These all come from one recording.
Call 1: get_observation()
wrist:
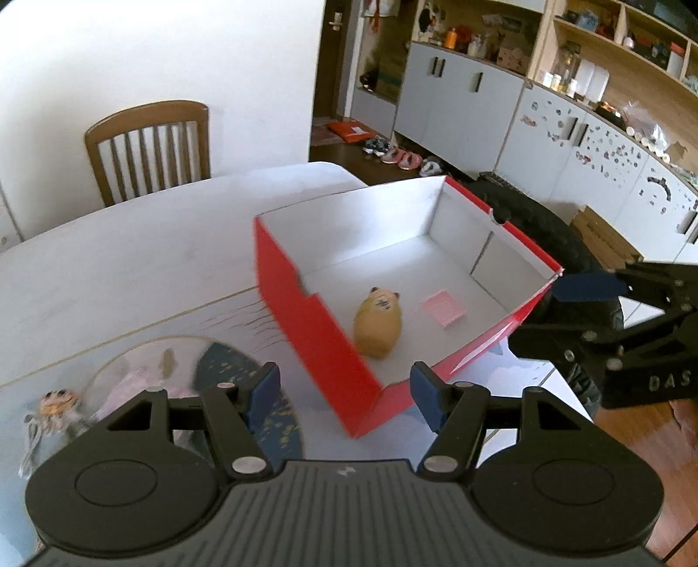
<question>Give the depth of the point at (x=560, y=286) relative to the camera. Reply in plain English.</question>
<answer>The camera sees the point at (x=560, y=286) at a depth of 19.7 cm.</answer>
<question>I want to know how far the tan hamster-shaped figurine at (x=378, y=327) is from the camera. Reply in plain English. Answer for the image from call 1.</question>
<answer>The tan hamster-shaped figurine at (x=378, y=327) appears at a camera distance of 31.0 cm.</answer>
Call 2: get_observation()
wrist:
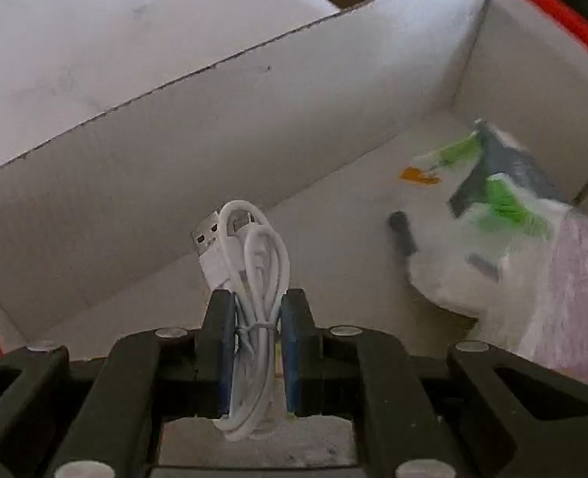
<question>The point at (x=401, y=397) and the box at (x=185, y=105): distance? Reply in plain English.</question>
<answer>As the crow flies, the point at (x=401, y=397) to the box at (x=185, y=105) is 14.5 cm.</answer>
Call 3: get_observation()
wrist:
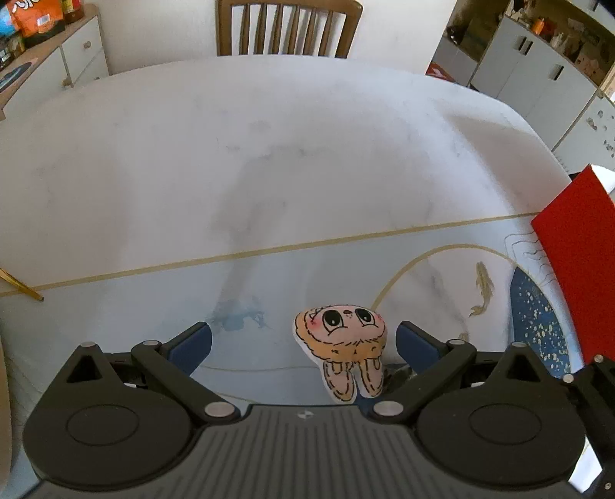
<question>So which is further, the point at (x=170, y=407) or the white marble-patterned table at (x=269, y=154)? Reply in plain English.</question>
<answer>Of the pair the point at (x=170, y=407) and the white marble-patterned table at (x=269, y=154), the one farther out is the white marble-patterned table at (x=269, y=154).</answer>
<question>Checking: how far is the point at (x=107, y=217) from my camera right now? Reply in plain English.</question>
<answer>The distance from the camera to the point at (x=107, y=217) comes out to 17.7 cm.</answer>
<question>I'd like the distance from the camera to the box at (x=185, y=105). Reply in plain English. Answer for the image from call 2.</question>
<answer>From where the picture was taken, the box at (x=185, y=105) is about 19.7 cm away.</answer>
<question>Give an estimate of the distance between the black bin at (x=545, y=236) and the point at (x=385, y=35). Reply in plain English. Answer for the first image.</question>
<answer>A string stretched from the black bin at (x=545, y=236) to the point at (x=385, y=35) would measure 256.4 cm.</answer>
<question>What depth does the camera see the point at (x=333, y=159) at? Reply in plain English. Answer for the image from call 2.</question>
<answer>The point at (x=333, y=159) lies at roughly 29.3 cm from the camera.</answer>
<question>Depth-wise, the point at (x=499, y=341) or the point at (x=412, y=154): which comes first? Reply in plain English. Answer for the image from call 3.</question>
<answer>Between the point at (x=499, y=341) and the point at (x=412, y=154), the one that comes first in depth is the point at (x=499, y=341).</answer>
